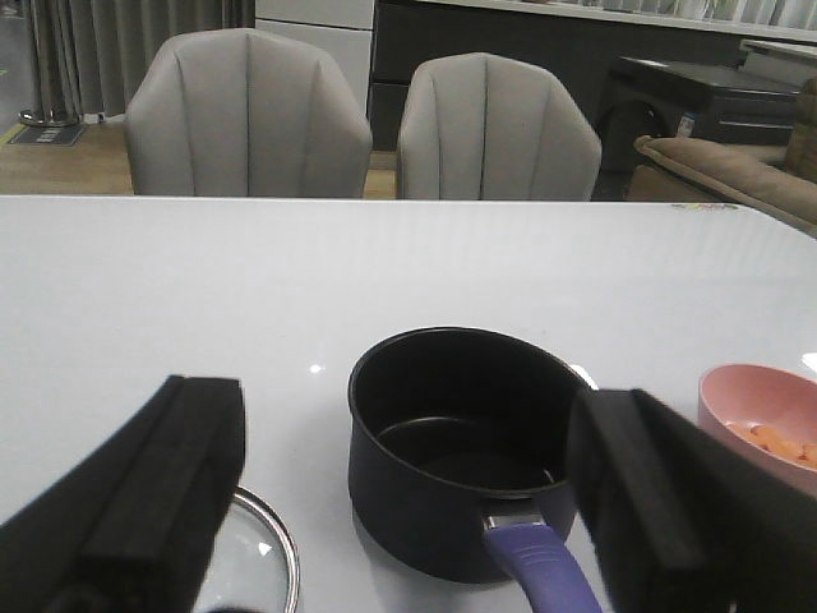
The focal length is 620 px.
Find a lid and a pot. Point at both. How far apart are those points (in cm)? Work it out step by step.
Lid: pixel (253, 575), depth ≈ 37.8 cm
Pot: pixel (432, 388), depth ≈ 49.1 cm
Gap in the image plane ≈ 14.4 cm
Depth gap = 49.1 - 37.8 = 11.3 cm
Distance = sqrt(gap in the image plane^2 + depth gap^2) = sqrt(14.4^2 + 11.3^2) = 18.3 cm
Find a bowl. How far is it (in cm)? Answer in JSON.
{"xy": [758, 409], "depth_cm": 53.4}
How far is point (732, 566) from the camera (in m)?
0.073
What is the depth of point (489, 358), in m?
0.469
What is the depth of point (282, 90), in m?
1.314
